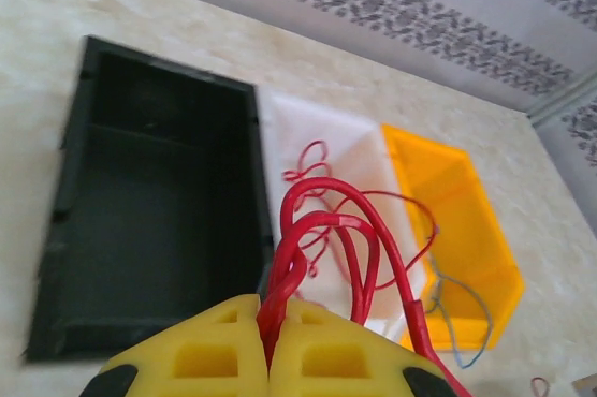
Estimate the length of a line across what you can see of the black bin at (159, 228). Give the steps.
Real span ~ 11.7 cm
Edges: (55, 198), (272, 236)
Span in pixels = sqrt((272 - 55)**2 + (236 - 198)**2) = 220 px
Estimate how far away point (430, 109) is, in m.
0.599
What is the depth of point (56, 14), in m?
0.356
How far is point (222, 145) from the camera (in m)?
0.324
